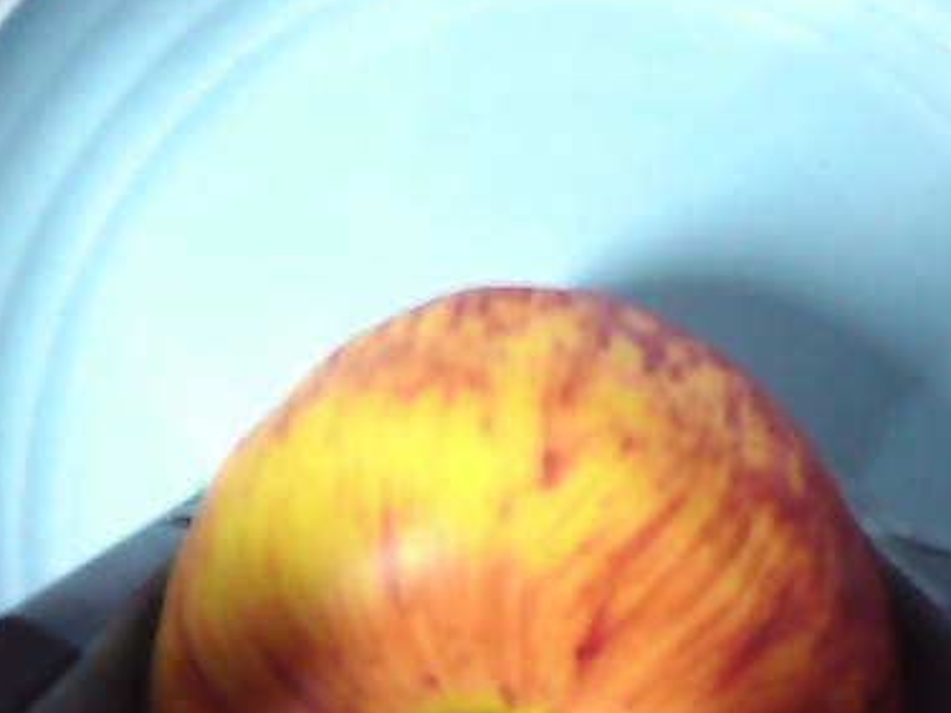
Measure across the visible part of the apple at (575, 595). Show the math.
True size ~ 5.8 cm
Opposite edges: (168, 595), (886, 595)
Size in pixels = 886 - 168 = 718 px
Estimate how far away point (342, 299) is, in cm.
16.3
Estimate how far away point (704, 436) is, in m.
0.087
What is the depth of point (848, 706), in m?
0.085
